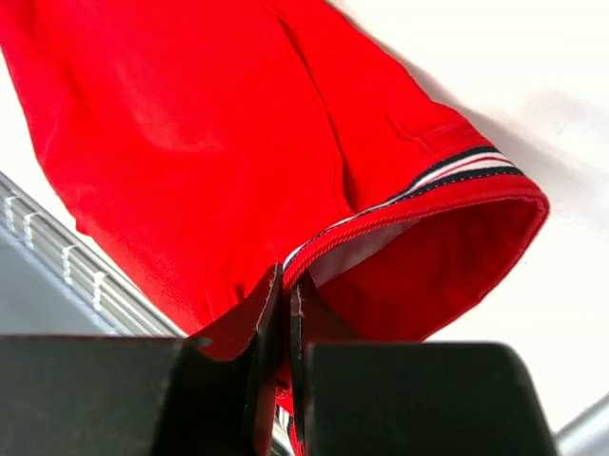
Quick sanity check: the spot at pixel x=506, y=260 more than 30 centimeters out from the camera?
no

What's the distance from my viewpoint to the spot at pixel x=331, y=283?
Estimated at 19.0 centimeters.

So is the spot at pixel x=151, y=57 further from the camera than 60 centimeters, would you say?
no

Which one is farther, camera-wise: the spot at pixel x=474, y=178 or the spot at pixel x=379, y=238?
The spot at pixel x=379, y=238 is deeper.

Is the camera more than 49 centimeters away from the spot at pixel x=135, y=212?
no

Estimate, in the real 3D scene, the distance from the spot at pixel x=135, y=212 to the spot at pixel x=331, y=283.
roughly 17.6 centimeters

